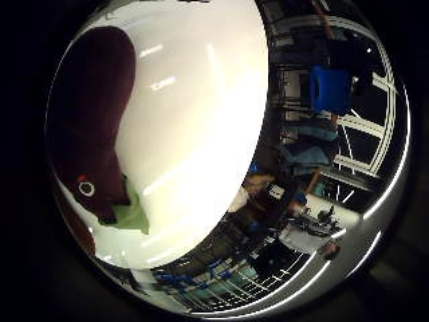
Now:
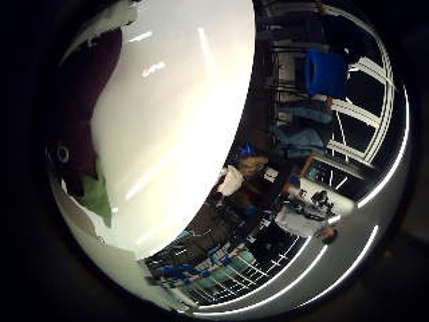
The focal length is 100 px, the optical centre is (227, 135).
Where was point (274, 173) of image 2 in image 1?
[280, 191]
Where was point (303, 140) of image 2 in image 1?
[309, 158]
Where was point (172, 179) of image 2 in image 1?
[198, 206]
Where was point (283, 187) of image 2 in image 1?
[289, 205]
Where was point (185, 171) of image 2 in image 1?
[209, 200]
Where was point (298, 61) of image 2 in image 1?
[303, 78]
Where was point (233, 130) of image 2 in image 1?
[247, 166]
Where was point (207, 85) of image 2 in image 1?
[229, 138]
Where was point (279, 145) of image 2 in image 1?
[285, 163]
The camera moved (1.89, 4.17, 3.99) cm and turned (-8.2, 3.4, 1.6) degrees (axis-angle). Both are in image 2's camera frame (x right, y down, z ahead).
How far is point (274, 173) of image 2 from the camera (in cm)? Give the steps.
In image 1: (280, 191)
Lens distortion: too large to triangulate
Depth: about 295.9 cm
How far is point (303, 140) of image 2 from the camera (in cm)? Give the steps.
In image 1: (309, 158)
Lens distortion: too large to triangulate
Depth: about 86.3 cm
